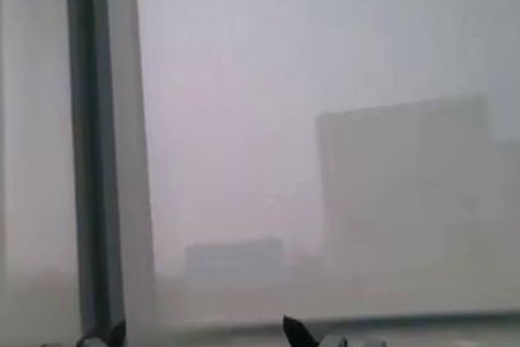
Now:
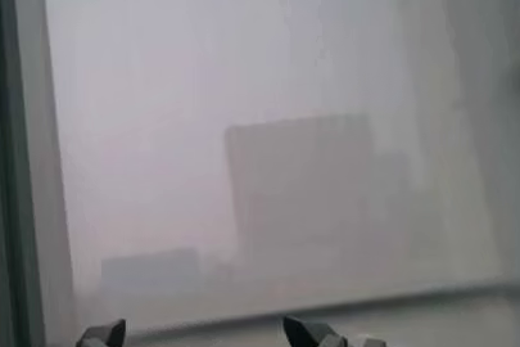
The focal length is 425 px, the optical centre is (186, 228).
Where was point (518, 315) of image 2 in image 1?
out of view
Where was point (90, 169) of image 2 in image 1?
[174, 157]
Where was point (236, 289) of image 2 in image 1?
[322, 286]
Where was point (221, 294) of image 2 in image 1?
[305, 291]
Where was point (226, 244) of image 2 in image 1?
[312, 238]
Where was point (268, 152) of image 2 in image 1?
[363, 140]
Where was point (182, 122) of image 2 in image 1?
[270, 109]
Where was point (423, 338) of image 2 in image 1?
out of view
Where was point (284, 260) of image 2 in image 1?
[376, 257]
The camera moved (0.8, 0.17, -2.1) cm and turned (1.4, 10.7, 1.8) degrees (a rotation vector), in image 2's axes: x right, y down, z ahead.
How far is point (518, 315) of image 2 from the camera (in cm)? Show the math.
In image 1: out of view, so can't triangulate
Estimated depth ≈ 92.8 cm
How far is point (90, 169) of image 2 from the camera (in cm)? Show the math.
In image 1: (174, 157)
Lens distortion: small
With the camera's turn undone = (174, 157) rotated by (-1.4, -10.7, -1.8) degrees = (91, 168)
Disparity in x = 91 − 90 = 1 px, too small to triangulate
Estimated depth ≈ 92.7 cm
